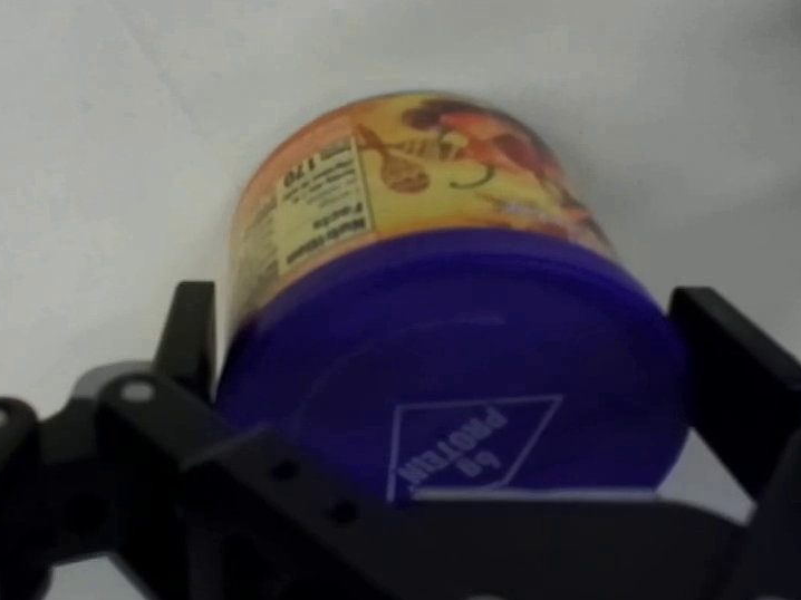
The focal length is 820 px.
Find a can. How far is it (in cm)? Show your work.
Location: (456, 349)
Endpoints: (228, 306), (639, 285)
Apparent span = √((639 - 228)² + (306 - 285)²) = 412 px
Actual span ≈ 7.2 cm
Distance from the camera = focal length · actual span / apparent span = 820 · 7.2 / 412 = 14.3 cm
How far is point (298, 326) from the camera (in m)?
0.137
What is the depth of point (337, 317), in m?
0.136
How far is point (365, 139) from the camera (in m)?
0.167
